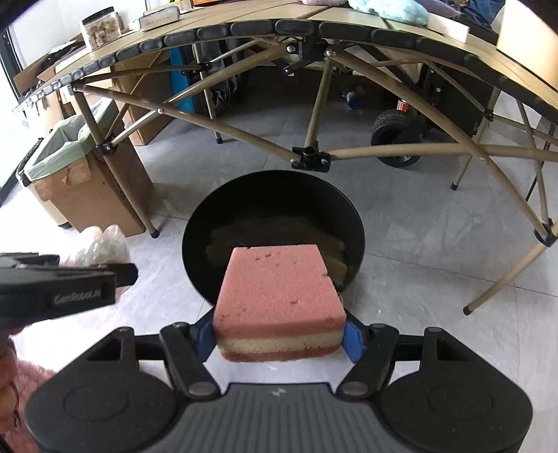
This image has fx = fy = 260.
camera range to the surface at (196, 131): 92.0 centimetres.
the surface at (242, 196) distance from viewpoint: 37.0 centimetres.
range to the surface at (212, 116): 75.9 centimetres.
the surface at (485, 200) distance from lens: 66.8 centimetres.
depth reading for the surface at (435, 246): 59.1 centimetres.
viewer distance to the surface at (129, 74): 36.6 centimetres.
